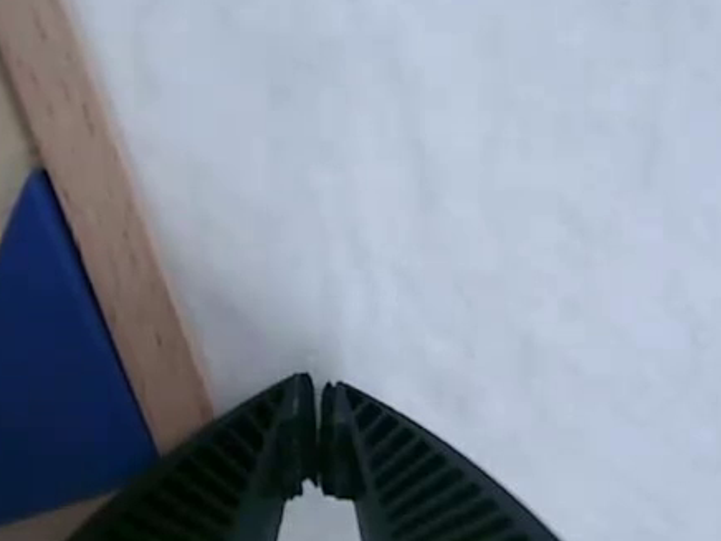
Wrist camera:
Distance of the dark blue triangle at x=22, y=381 from the lens in meters?
Answer: 0.111 m
Does the gap between the lens and point x=457, y=154 exceed 0.3 m?
Answer: No
From where this photo was taken, how far away is point x=687, y=235 in meters?
Answer: 0.123 m
